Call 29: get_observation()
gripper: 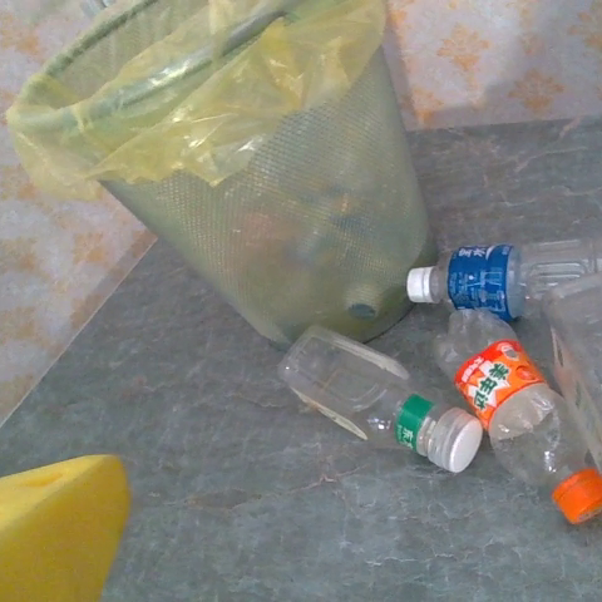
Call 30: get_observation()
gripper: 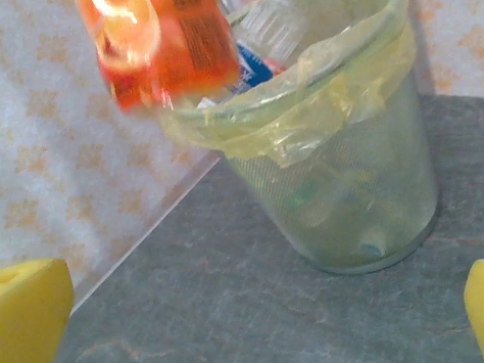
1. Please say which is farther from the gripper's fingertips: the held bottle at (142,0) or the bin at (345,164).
The bin.
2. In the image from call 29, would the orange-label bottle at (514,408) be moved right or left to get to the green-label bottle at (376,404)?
Left.
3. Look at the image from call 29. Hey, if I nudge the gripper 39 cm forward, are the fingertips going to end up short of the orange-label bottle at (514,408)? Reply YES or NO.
NO.
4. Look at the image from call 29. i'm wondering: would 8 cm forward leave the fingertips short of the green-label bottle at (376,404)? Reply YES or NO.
YES.
